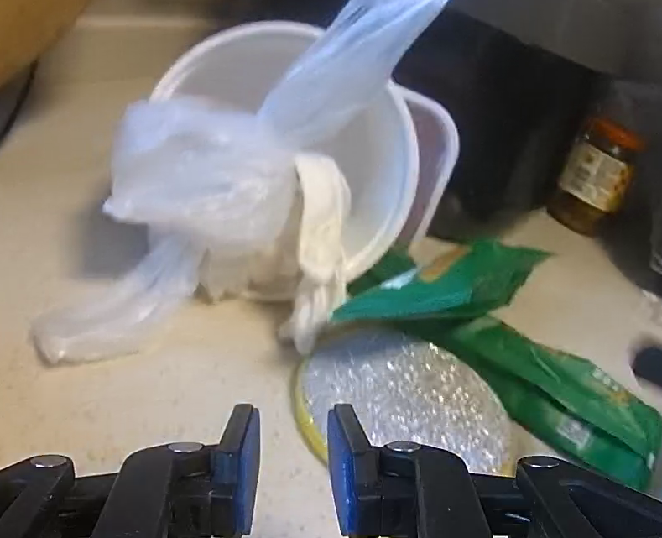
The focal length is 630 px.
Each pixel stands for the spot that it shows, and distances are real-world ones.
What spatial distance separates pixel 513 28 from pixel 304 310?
9.71 inches

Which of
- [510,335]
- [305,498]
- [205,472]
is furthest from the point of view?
[510,335]

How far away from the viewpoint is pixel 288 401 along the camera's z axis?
0.928ft

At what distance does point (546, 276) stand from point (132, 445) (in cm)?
38.1

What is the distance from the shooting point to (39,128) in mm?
432

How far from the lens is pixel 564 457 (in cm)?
31.0

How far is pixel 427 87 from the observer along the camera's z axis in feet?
1.401

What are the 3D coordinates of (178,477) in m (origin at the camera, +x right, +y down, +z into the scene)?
(-0.024, 0.033, 0.092)

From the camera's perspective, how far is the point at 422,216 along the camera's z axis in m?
0.385

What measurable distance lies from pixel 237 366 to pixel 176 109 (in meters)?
0.123

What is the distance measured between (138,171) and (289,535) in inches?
6.18

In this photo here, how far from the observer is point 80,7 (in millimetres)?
355

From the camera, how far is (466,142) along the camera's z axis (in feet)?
1.433

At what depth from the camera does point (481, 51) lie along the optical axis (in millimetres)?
402

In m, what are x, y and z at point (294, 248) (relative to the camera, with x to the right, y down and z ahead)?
(-0.017, -0.010, 0.299)

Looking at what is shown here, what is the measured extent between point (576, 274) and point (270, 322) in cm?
32.5

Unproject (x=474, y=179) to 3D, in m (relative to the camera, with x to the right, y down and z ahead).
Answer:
(0.107, -0.066, 0.451)

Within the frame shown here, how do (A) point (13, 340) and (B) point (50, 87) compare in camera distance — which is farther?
(B) point (50, 87)

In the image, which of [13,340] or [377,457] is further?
[13,340]

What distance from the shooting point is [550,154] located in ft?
1.508

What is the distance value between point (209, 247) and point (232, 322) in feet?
0.171

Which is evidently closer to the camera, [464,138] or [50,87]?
[464,138]

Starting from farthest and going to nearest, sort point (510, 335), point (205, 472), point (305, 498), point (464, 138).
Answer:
point (464, 138) → point (510, 335) → point (305, 498) → point (205, 472)
